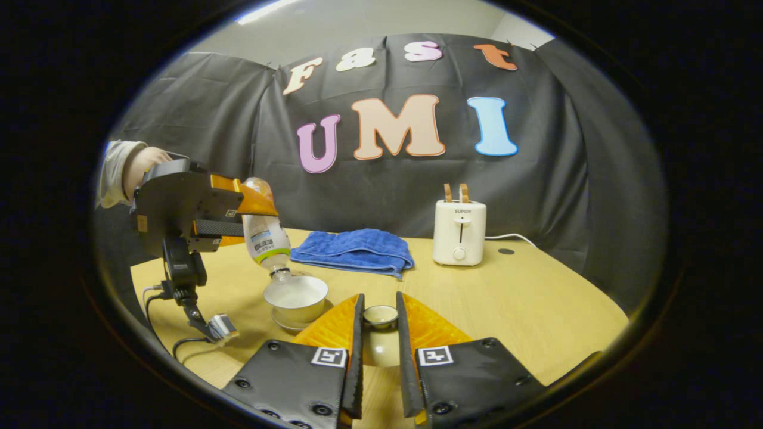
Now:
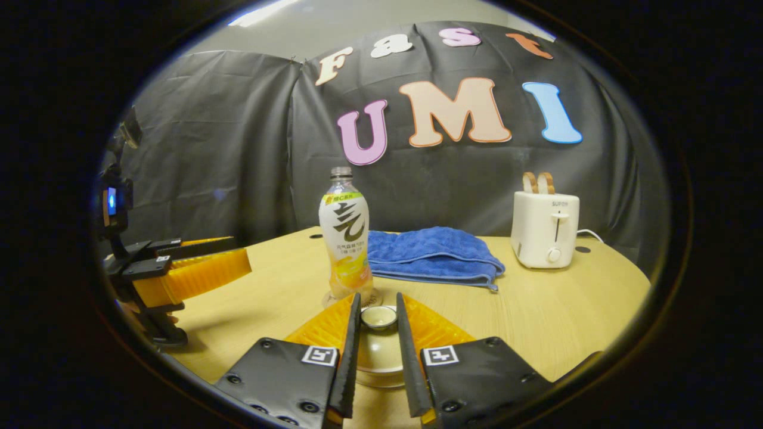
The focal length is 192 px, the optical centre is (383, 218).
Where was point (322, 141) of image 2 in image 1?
[282, 149]
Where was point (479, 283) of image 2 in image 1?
[388, 272]
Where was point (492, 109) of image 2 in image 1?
[430, 125]
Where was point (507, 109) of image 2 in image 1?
[445, 125]
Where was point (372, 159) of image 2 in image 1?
[323, 168]
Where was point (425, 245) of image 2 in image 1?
[351, 242]
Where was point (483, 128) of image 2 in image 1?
[420, 143]
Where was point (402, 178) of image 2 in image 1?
[346, 186]
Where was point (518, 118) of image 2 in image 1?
[455, 133]
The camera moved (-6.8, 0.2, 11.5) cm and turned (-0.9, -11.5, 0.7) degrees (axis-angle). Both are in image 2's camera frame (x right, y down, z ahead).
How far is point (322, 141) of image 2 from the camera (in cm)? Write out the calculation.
Same point in image 1: (282, 149)
Lens distortion: too large to triangulate
Estimated depth: about 88.4 cm
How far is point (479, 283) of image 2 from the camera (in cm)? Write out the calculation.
Same point in image 1: (388, 272)
Lens distortion: too large to triangulate
Estimated depth: about 28.0 cm
